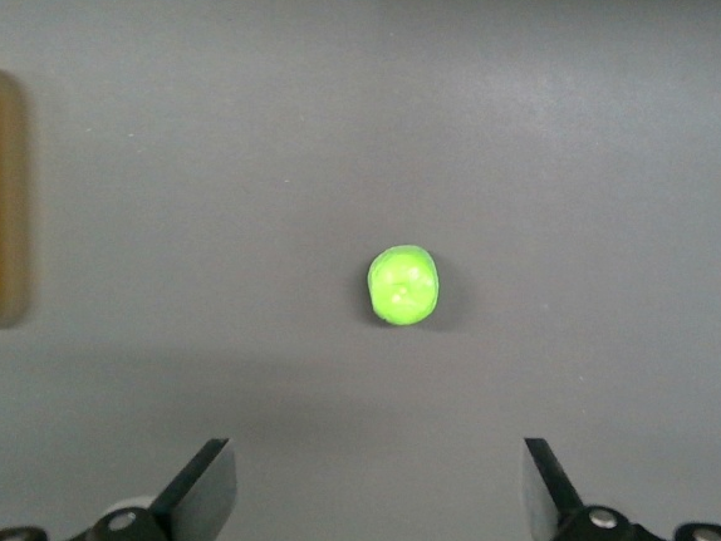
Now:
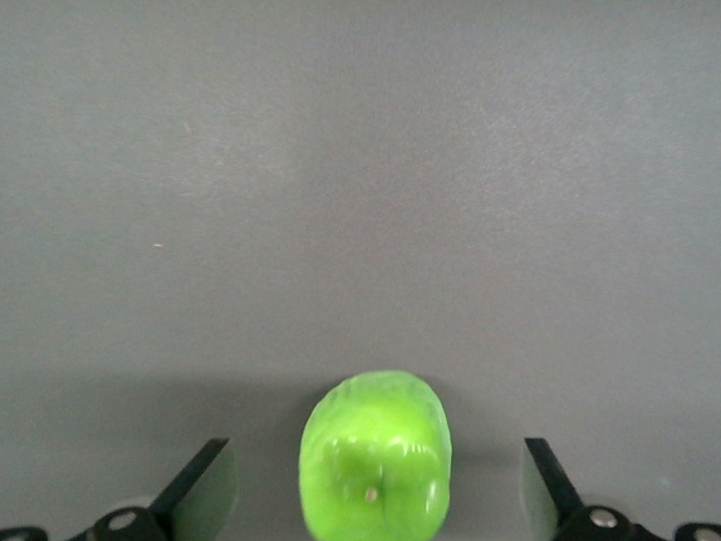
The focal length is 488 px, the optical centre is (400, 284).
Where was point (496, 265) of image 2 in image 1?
[460, 196]
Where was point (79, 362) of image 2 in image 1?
[244, 244]
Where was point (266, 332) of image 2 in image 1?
[342, 229]
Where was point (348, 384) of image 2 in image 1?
[386, 251]
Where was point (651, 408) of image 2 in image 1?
[536, 271]
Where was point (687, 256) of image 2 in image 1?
[558, 193]
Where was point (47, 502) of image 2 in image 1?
[229, 315]
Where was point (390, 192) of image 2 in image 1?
[406, 157]
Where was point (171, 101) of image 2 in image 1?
[291, 106]
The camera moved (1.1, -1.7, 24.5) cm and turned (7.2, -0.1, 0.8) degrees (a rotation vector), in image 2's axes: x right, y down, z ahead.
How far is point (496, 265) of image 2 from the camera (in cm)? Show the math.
In image 1: (460, 196)
Lens distortion: small
Corrected for the turn = (460, 196) rotated by (-7.2, 0.1, -0.8) degrees = (459, 257)
Shift in x = 459 - 496 = -37 px
Pixels from centre = 459 - 400 = 59 px
Depth = (focal length * move right - pixels from centre * move ahead) / shift = (488 * 1.1 - 59 * 24.5) / (-37) = (536.8 - 1445.5) / (-37) = -908.7 / (-37) = 24.6 cm
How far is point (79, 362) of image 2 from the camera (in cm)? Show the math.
In image 1: (244, 244)
Lens distortion: small
Corrected for the turn = (244, 244) rotated by (-7.2, 0.1, -0.8) degrees = (245, 308)
Shift in x = 245 - 79 = 166 px
Pixels from centre = 245 - 400 = -155 px
Depth = (focal length * move right - pixels from centre * move ahead) / shift = (488 * 1.1 - (-155) * 24.5) / 166 = (536.8 - (-3797.5)) / 166 = 4334.3 / 166 = 26.1 cm
